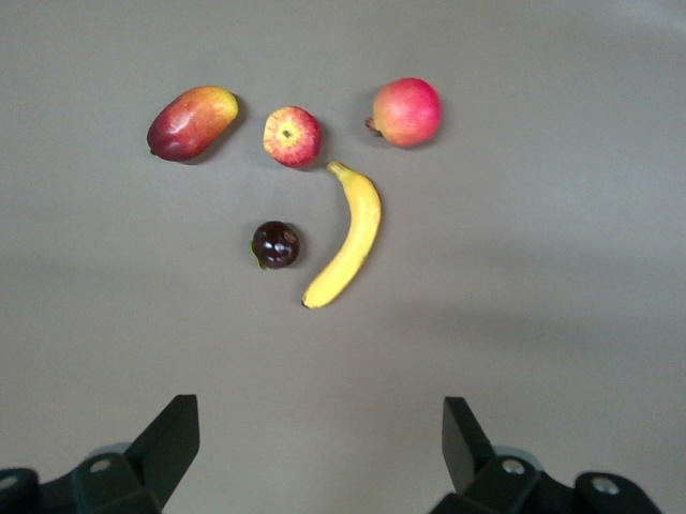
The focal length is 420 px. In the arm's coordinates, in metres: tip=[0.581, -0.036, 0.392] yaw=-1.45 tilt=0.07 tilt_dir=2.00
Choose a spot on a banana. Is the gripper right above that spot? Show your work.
Banana: at (344, 267)
Where the gripper would land: (360, 275)
Error right in the image ≈ -0.018 m
Error up in the image ≈ 0.015 m
Image right, in the arm's axes = (cos(yaw), sin(yaw)) = (cos(-1.45), sin(-1.45)) = (0.121, -0.993)
Image up, in the arm's axes = (-sin(yaw), cos(yaw)) = (0.993, 0.121)
Move = error right * image right + error up * image up = -0.018 * (0.121, -0.993) + 0.015 * (0.993, 0.121) = (0.013, 0.020) m
Goal = tip + move = (0.581, -0.036) + (0.013, 0.020) = (0.594, -0.016) m
Distance to move = sqrt(0.013^2 + 0.020^2) = 0.024 m
Lined up (within 0.02 m)? 0.024 >= 0.02, so no
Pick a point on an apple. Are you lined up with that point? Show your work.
Apple: at (292, 139)
Where the gripper would land: (360, 275)
Error right in the image ≈ -0.072 m
Error up in the image ≈ 0.167 m
Image right, in the arm's axes = (cos(yaw), sin(yaw)) = (cos(-1.45), sin(-1.45)) = (0.121, -0.993)
Image up, in the arm's axes = (-sin(yaw), cos(yaw)) = (0.993, 0.121)
Move = error right * image right + error up * image up = -0.072 * (0.121, -0.993) + 0.167 * (0.993, 0.121) = (0.157, 0.092) m
Goal = tip + move = (0.581, -0.036) + (0.157, 0.092) = (0.738, 0.056) m
Distance to move = sqrt(0.157^2 + 0.092^2) = 0.182 m
Lined up (within 0.02 m)? 0.182 >= 0.02, so no
